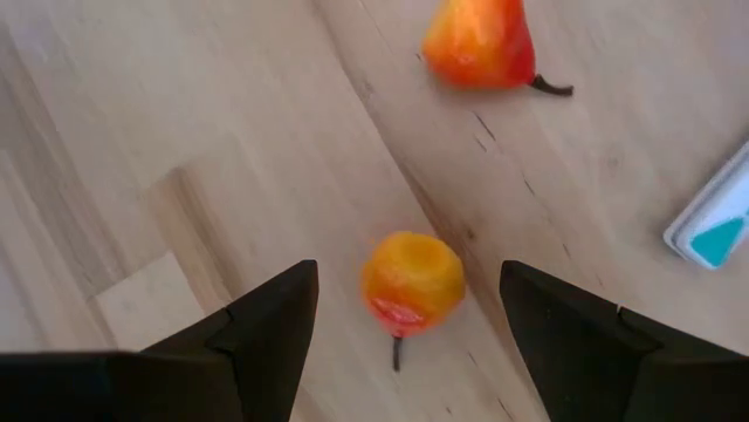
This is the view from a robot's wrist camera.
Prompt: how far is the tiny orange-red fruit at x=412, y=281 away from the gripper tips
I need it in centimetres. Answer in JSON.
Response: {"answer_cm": 0.3}

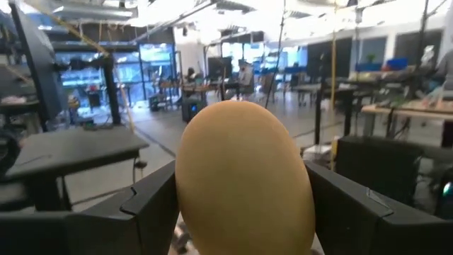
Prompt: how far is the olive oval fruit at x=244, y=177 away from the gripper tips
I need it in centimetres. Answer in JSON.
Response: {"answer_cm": 2.9}

